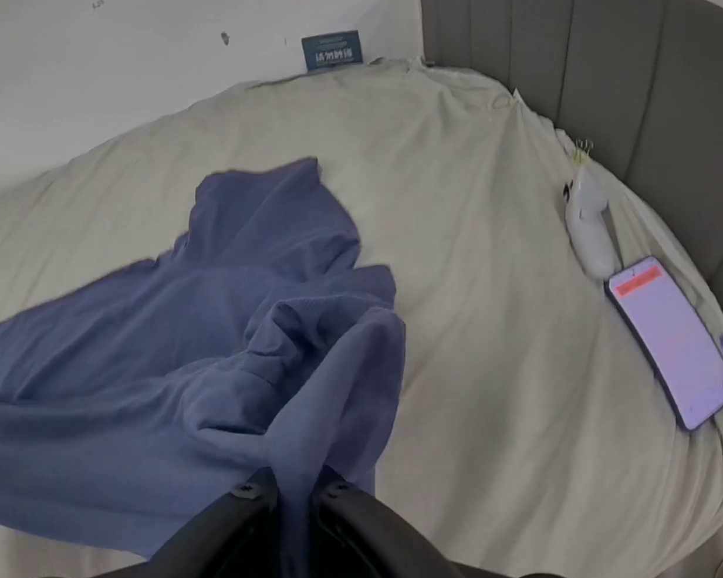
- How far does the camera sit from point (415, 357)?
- 242 mm
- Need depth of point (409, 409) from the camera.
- 216 mm
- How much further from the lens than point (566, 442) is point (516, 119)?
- 265 mm
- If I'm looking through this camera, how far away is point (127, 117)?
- 840 mm
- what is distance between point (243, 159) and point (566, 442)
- 512 mm
